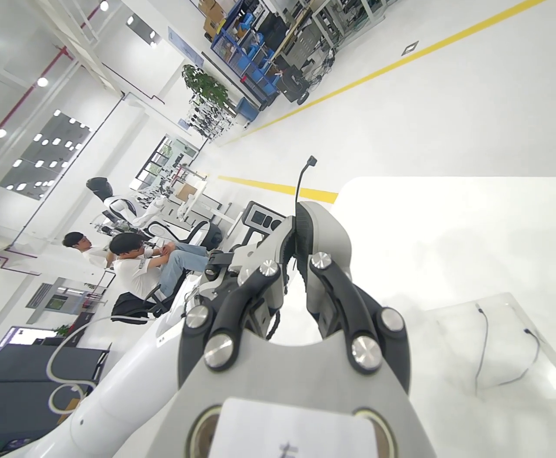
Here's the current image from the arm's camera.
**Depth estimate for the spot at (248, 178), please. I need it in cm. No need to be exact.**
About 334 cm from the camera.

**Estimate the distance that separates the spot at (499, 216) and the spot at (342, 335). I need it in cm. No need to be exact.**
About 37 cm apart.

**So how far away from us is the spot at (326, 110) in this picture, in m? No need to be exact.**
Depth: 2.52 m.

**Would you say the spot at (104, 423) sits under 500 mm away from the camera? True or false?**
True.

